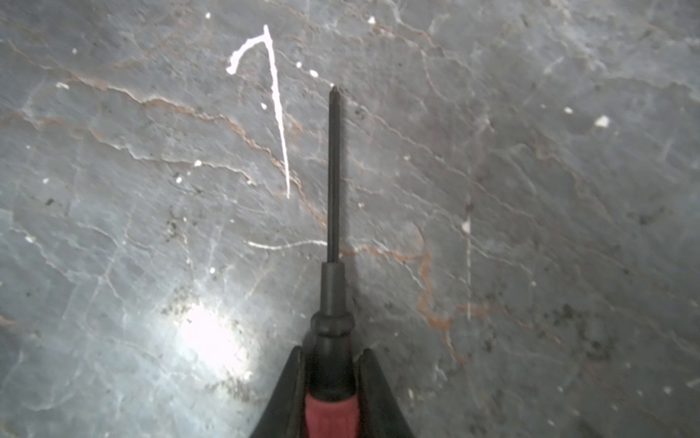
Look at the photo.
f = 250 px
From this vantage point, how far off is the point at (579, 272)?
Options: 32.6 cm | 57.8 cm | 18.4 cm | 10.4 cm

10.4 cm

Checking: how far is the point at (273, 200) from my camera right now?
Options: 15.2 cm | 10.0 cm | 23.3 cm

10.0 cm

Compute the depth of the point at (58, 287) in camera coordinates.
Options: 13.4 cm | 9.4 cm

9.4 cm

Please give distance of the point at (579, 272) from the point at (273, 200).
Options: 13.2 cm | 23.1 cm | 71.1 cm | 40.6 cm

13.2 cm

